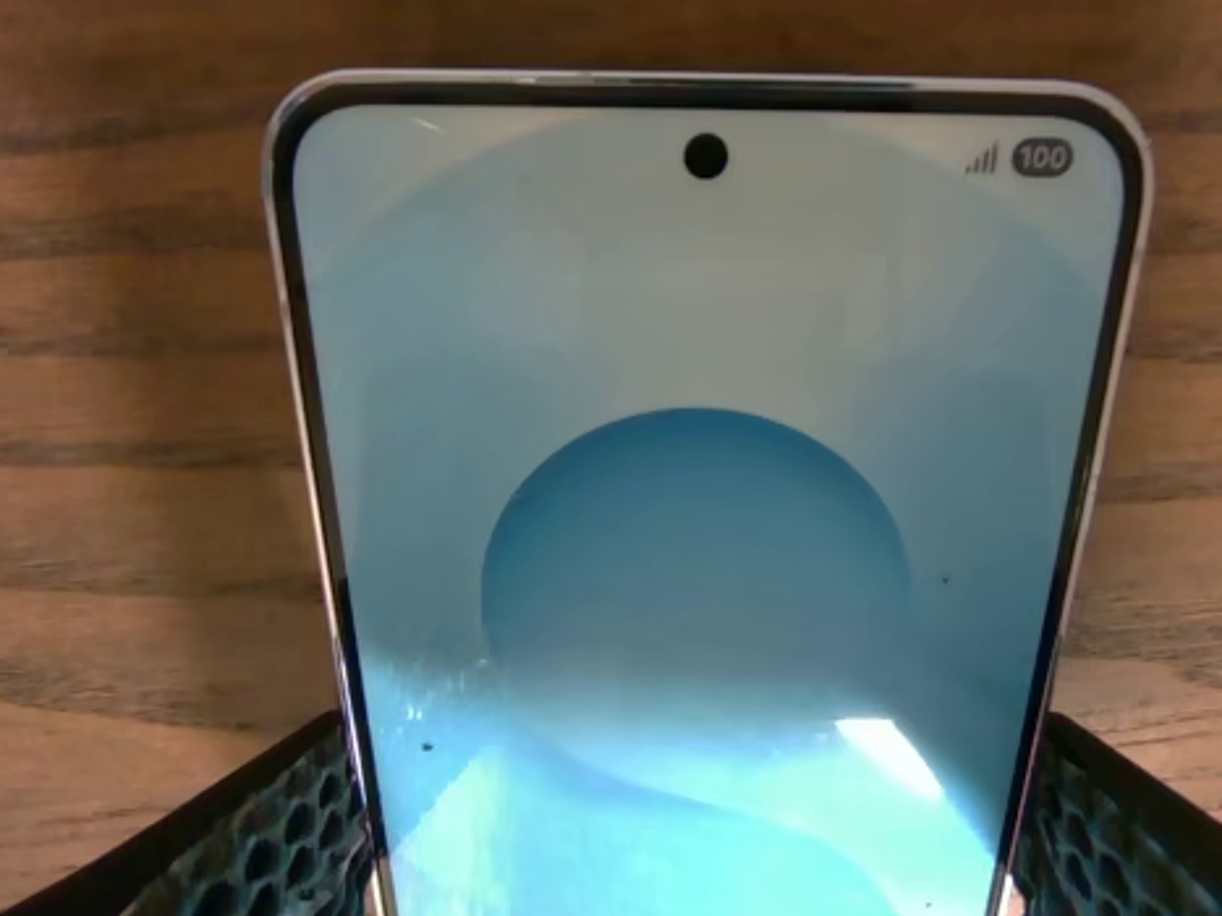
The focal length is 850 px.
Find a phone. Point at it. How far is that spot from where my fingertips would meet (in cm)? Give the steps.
Where the fingertips would meet: pixel (675, 766), depth ≈ 9.5 cm
Phone: pixel (705, 310), depth ≈ 6.9 cm
Forward = object depth − fingertip depth = 6.9 − 9.5 = -2.6 cm
Right of the fingertips ≈ 0.3 cm
Down from the fingertips ≈ -4.6 cm
Straight-line distance = √(forward² + right² + down²) = √((-2.6)² + 0.3² + (-4.6)²) = 5.3 cm
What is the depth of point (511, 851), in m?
0.091
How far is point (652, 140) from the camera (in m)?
0.064
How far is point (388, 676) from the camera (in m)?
0.082
